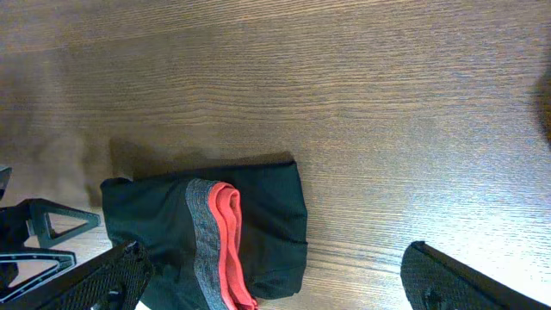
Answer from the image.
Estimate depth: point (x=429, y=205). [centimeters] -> 27.6 centimeters.
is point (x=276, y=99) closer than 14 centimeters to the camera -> No.
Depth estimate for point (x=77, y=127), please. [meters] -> 0.379 meters.
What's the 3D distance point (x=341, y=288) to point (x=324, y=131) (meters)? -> 0.181 meters.
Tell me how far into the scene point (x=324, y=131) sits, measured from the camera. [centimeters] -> 29.1 centimeters.
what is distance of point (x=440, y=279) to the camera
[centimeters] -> 7.5 centimeters.
